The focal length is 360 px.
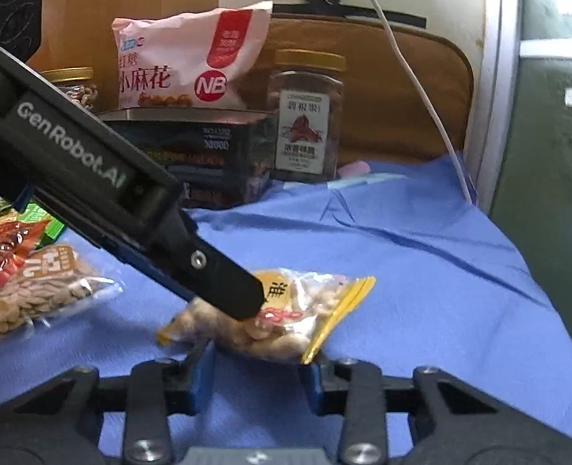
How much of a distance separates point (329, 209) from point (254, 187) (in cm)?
7.7

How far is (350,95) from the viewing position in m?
0.492

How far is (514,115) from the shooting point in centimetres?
41.7

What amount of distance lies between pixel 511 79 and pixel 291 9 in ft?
1.068

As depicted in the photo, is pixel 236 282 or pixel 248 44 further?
pixel 248 44

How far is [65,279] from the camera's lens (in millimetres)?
184

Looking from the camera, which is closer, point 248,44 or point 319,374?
point 319,374

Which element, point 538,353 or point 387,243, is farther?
point 387,243

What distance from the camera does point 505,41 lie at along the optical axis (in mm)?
403

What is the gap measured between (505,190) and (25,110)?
20.94 inches

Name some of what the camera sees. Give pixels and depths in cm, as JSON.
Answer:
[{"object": "peanut bag", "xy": [289, 317], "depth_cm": 13.5}, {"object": "jar", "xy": [306, 116], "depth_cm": 41.7}, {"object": "dark box", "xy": [211, 160], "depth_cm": 31.5}, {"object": "seed bag", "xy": [34, 297], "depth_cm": 16.6}, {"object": "pink bag", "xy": [186, 62], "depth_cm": 42.9}]

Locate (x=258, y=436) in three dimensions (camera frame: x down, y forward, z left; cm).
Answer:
(7.7, 12.4, 0.9)

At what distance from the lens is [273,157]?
0.422 m

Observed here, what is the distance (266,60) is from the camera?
1.504 ft

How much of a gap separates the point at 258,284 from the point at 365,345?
77mm

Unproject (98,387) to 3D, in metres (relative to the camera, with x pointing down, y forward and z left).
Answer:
(0.038, 0.076, 0.046)

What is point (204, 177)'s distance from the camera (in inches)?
12.67

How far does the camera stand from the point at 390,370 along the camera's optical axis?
161 mm
